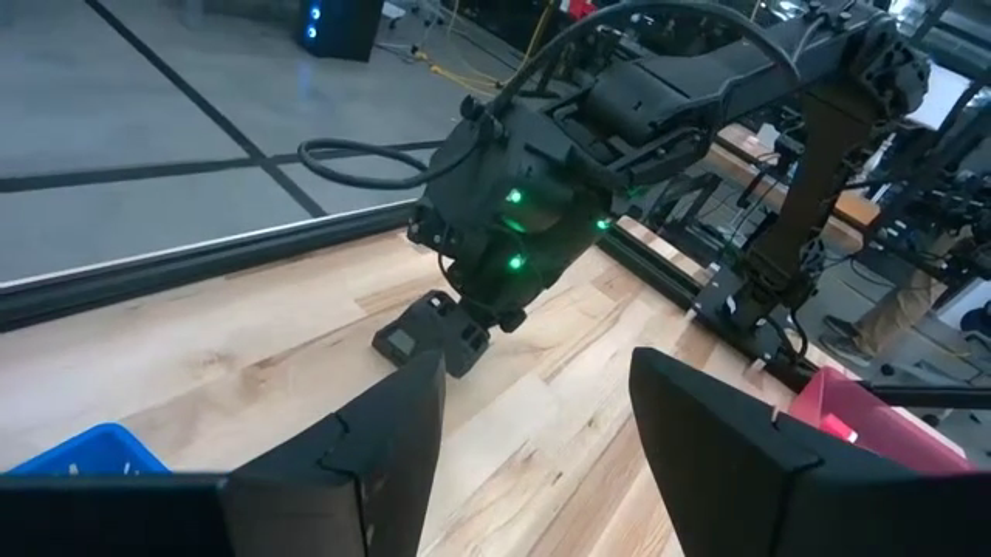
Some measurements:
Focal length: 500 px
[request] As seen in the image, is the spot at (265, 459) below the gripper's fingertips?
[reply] yes
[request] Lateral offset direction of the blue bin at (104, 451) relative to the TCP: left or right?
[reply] left
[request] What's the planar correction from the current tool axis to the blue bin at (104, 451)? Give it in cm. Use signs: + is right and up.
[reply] (-20.1, -10.3)
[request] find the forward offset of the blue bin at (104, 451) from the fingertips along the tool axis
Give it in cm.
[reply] 10.0
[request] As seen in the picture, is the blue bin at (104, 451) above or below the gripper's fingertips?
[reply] below
